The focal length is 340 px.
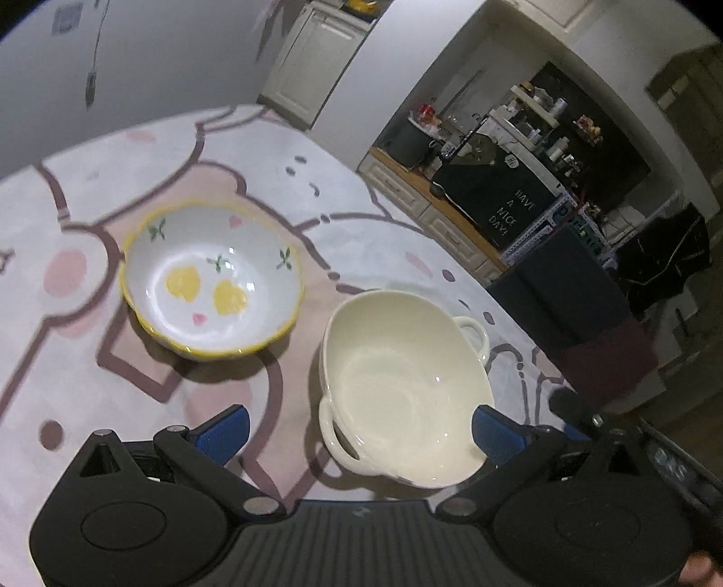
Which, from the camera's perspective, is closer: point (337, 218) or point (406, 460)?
point (406, 460)

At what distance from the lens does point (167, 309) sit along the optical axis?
0.774 ft

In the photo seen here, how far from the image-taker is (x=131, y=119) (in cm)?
53.8

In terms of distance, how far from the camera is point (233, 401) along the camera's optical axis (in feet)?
0.781

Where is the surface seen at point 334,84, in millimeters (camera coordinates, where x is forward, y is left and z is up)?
(1739, 167, 1565)

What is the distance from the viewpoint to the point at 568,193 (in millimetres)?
1537

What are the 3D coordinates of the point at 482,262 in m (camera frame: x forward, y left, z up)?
(2.001, -0.763, 0.426)

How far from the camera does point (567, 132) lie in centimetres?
143.0

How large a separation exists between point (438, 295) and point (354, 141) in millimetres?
1872

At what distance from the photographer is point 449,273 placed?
49.1 centimetres

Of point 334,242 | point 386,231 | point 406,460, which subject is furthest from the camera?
point 386,231

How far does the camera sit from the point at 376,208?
48.3cm

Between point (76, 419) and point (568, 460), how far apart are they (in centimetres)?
27.0

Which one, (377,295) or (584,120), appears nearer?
(377,295)

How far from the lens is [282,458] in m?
0.235

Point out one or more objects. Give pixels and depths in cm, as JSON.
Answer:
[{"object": "cream bowl", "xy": [401, 388], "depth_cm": 33.1}, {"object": "table", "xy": [384, 211], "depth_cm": 49.1}, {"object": "flowered bowl", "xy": [212, 280], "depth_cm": 27.0}]

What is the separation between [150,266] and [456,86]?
2.345 m

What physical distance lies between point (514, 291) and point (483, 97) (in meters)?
1.555
